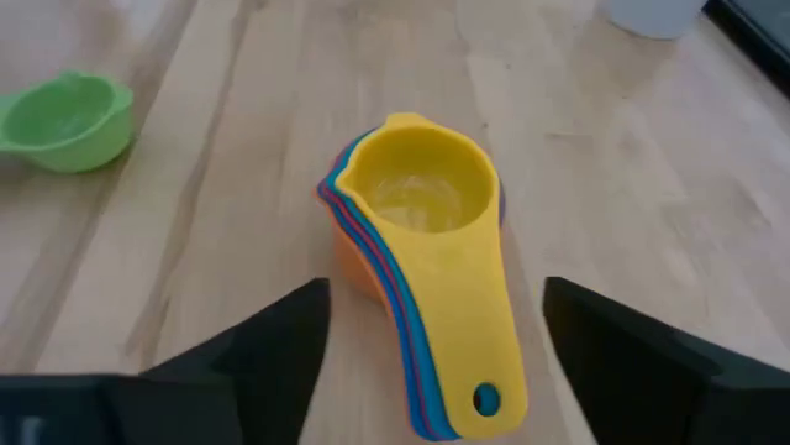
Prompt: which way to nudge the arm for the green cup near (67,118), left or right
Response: left

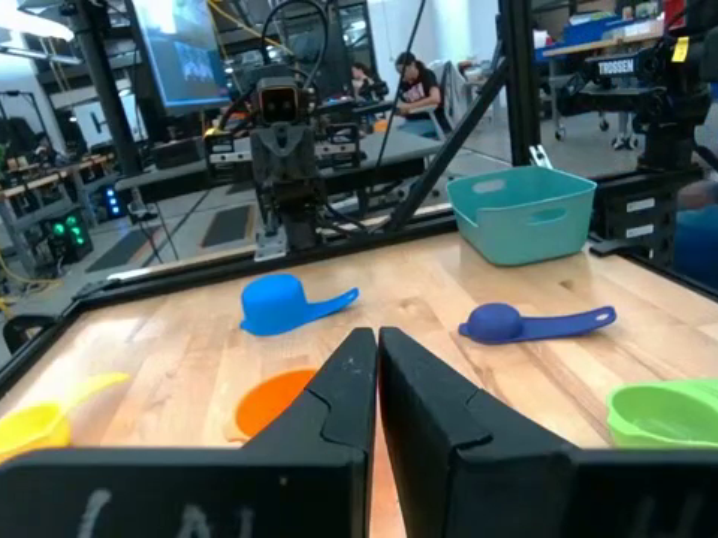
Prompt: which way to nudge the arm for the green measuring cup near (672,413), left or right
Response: right

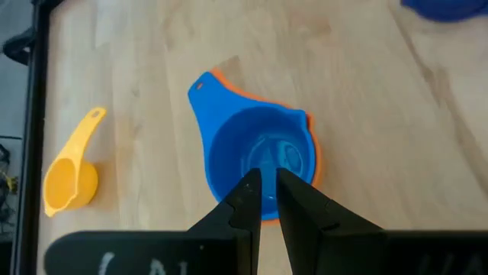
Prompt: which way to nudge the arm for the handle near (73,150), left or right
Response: left

